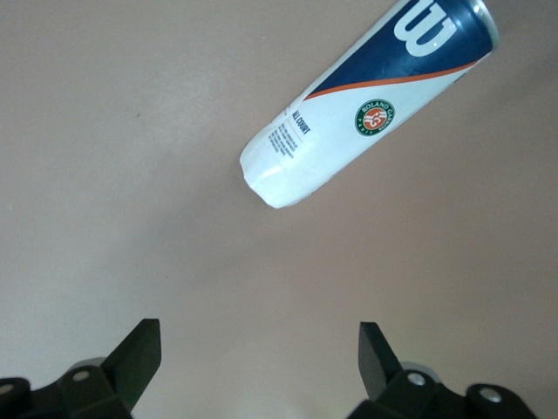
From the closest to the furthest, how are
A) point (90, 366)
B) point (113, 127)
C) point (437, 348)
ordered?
point (90, 366), point (113, 127), point (437, 348)

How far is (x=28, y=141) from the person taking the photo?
0.38 metres

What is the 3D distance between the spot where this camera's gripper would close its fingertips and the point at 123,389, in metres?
0.07

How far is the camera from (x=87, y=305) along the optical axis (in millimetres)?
505

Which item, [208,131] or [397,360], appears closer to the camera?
[397,360]

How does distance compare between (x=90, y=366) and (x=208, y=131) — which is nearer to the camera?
(x=90, y=366)

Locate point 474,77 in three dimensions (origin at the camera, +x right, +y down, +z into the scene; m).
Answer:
(0.172, -0.121, 0.298)

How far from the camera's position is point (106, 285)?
0.48 m

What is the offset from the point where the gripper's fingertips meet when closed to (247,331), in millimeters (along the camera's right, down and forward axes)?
(-40, 110, 328)

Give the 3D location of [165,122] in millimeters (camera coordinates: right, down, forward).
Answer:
(-121, -94, 351)

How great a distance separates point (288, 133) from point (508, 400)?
0.736 feet

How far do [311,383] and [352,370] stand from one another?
7.3cm

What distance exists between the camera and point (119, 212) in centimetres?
41.4

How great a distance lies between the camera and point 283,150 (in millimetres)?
279

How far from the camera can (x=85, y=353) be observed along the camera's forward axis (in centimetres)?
56.7

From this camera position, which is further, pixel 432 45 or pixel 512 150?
pixel 512 150

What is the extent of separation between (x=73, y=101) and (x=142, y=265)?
215 mm

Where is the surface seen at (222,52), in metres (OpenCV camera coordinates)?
(-0.055, -0.149, 0.312)

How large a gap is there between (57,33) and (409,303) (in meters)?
0.49

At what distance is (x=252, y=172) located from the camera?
0.970ft

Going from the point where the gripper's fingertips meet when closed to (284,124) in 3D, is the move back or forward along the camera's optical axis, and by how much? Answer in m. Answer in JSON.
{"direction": "forward", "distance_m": 0.116}

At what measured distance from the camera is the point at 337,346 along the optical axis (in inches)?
19.15

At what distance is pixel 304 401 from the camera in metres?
0.56

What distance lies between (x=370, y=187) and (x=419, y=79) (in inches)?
5.47

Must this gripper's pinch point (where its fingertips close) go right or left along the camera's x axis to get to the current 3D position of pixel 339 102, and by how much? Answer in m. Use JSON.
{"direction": "right", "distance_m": 0.054}

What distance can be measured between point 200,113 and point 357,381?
450mm

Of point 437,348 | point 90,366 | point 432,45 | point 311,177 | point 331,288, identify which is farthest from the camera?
point 437,348
